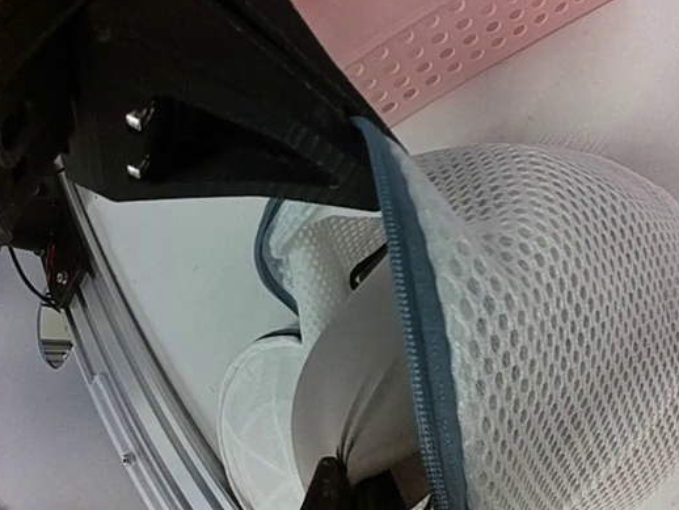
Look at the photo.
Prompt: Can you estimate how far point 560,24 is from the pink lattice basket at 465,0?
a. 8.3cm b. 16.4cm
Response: a. 8.3cm

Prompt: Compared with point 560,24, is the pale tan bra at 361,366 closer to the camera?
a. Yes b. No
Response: a. Yes

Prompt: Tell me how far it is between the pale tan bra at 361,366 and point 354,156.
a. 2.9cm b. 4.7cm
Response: b. 4.7cm

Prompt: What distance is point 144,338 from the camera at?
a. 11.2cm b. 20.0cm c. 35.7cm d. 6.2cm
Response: c. 35.7cm

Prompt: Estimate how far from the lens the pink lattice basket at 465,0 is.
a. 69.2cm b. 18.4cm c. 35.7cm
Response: b. 18.4cm

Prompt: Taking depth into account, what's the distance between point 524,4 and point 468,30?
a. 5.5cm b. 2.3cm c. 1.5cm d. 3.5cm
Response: d. 3.5cm

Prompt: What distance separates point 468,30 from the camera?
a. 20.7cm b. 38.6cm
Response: a. 20.7cm

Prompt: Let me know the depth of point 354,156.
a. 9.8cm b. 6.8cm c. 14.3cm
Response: a. 9.8cm

